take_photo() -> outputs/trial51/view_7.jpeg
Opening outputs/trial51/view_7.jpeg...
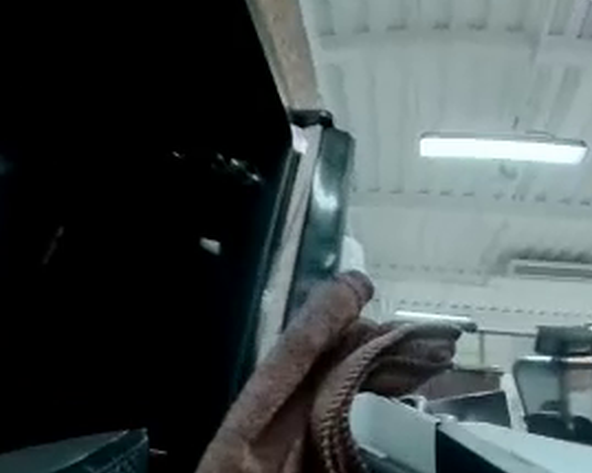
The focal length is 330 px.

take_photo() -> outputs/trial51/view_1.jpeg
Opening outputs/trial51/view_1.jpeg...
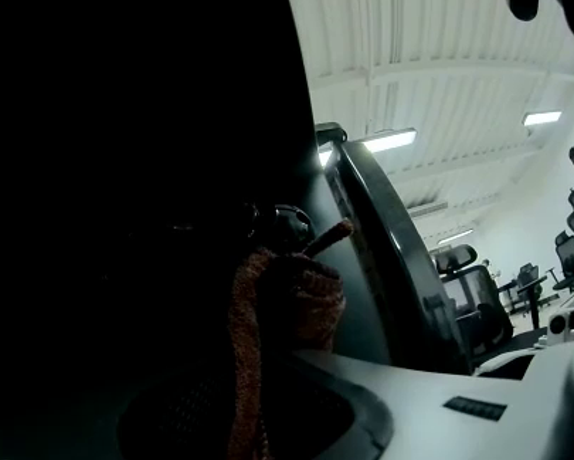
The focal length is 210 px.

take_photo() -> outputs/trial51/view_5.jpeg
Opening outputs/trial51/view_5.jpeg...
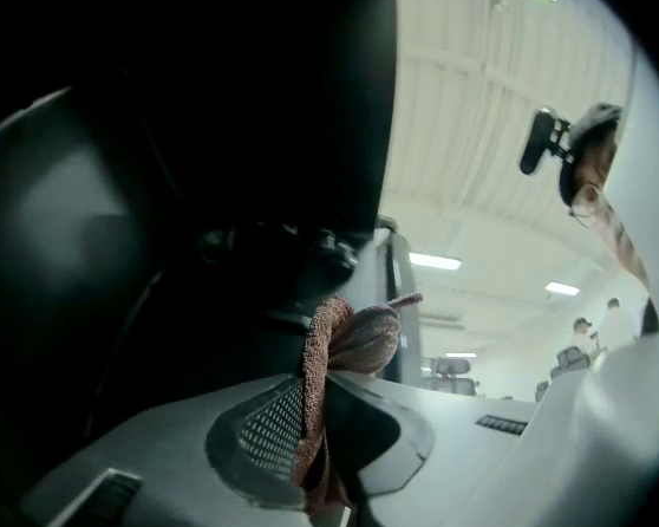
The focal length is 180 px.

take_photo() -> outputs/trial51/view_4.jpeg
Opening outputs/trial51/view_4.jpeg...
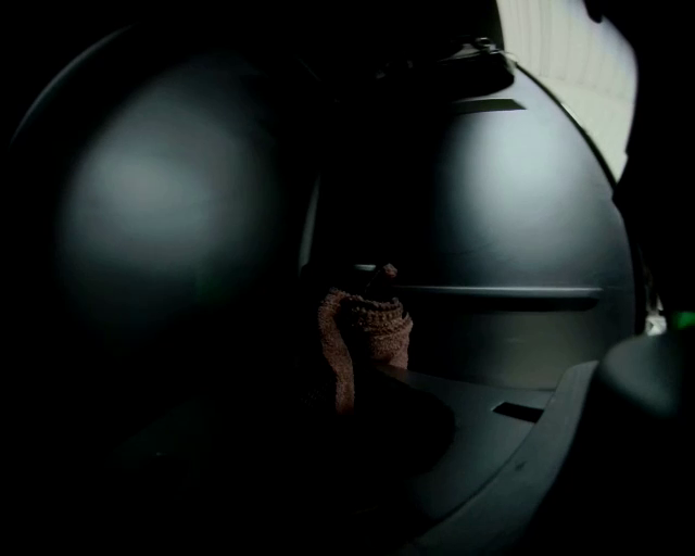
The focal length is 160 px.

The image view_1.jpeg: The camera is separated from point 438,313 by 14.1 centimetres.
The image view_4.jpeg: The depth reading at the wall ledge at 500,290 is 9.2 centimetres.
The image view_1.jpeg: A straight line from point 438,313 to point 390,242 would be 6.5 centimetres long.
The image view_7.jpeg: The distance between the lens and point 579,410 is 113.7 centimetres.
